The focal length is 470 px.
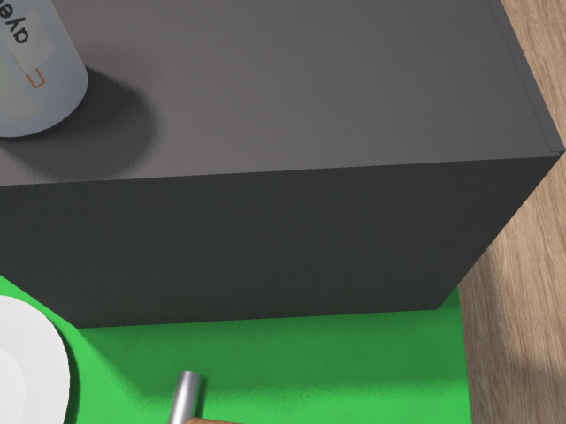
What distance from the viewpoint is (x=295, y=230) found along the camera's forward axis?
0.36 m

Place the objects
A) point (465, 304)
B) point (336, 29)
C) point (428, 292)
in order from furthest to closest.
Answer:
point (465, 304) → point (428, 292) → point (336, 29)

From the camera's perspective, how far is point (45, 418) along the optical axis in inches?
19.46

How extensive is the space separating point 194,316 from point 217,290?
8.8cm

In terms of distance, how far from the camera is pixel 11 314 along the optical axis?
55.0 centimetres

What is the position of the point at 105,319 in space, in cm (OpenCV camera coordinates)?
(-20.0, 12.1, 53.0)

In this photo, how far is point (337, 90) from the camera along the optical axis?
327 millimetres

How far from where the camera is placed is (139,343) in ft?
1.79

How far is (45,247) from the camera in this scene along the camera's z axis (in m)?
0.37

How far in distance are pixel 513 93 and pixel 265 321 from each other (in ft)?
1.18

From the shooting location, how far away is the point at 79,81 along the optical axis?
0.32 meters

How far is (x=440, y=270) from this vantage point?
45.0 centimetres

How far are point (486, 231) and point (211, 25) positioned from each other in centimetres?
27.4

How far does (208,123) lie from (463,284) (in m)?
1.10

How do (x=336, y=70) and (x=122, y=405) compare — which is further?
(x=122, y=405)

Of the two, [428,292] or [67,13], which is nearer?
[67,13]

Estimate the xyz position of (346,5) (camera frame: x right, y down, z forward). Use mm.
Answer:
(50, -163, 372)

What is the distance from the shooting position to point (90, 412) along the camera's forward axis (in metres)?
0.51

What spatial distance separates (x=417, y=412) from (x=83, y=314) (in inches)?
14.75

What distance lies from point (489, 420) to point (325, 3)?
1050mm

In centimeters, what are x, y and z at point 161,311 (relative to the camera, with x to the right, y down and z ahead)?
(-13.3, 10.9, 51.5)

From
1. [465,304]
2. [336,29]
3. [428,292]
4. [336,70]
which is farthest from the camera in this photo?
[465,304]

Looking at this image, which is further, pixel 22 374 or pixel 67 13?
pixel 22 374
